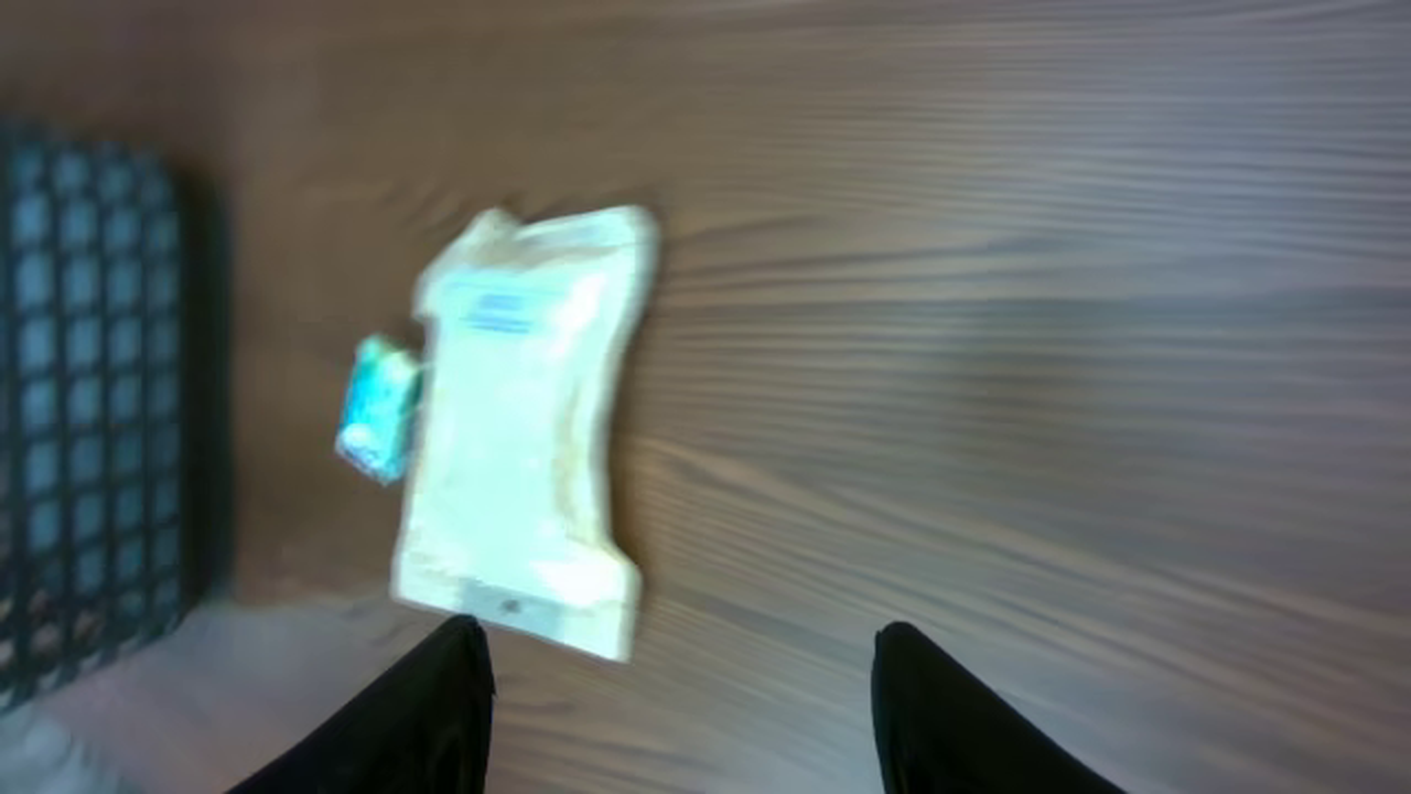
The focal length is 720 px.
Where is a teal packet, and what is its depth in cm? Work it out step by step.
Pixel: (384, 387)
Edges: (366, 472), (396, 346)
Apparent span = √((396 - 366)² + (472 - 346)²) = 130 px
Actual span ≈ 8.0 cm
Distance = focal length · actual span / apparent span = 720 · 8.0 / 130 = 44.3 cm
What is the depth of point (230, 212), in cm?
50.9
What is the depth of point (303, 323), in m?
0.485
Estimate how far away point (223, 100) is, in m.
0.502
